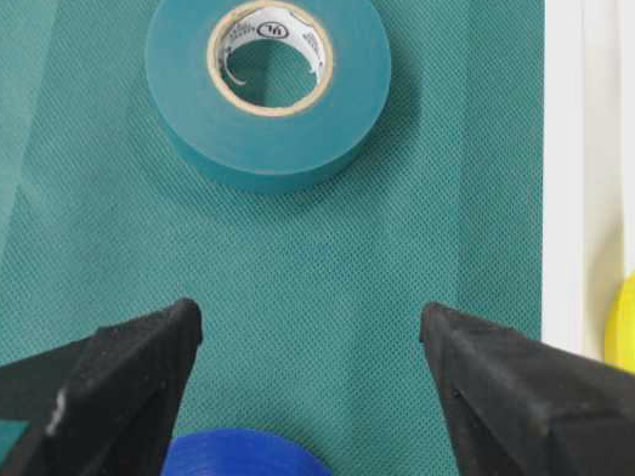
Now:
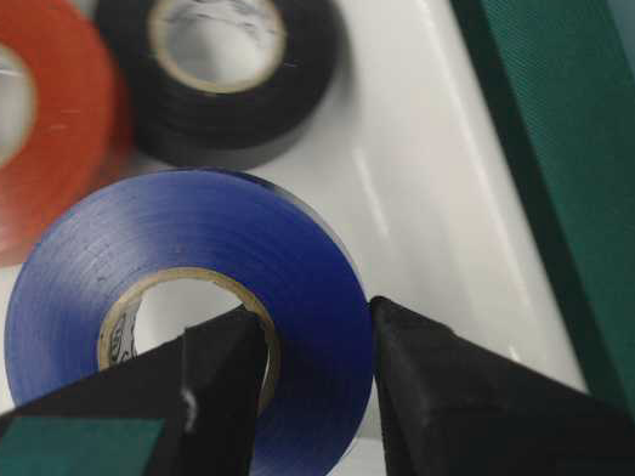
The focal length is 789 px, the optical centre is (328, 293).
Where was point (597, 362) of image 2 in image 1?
out of view
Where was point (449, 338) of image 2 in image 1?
on the gripper
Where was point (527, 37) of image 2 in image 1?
out of view
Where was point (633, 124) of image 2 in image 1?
out of view
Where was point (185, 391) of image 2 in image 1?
on the gripper
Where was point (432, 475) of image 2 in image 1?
on the gripper
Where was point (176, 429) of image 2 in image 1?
on the gripper
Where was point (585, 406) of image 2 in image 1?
on the gripper
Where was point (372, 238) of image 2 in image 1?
out of view
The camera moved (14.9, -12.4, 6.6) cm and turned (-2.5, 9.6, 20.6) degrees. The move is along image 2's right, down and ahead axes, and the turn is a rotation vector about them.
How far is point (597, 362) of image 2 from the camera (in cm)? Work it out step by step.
In image 1: out of view, so can't triangulate
Depth by eye ~ 24.6 cm
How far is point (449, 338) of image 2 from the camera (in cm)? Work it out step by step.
In image 1: it moves with the camera, so can't triangulate
Depth by eye ~ 12.4 cm
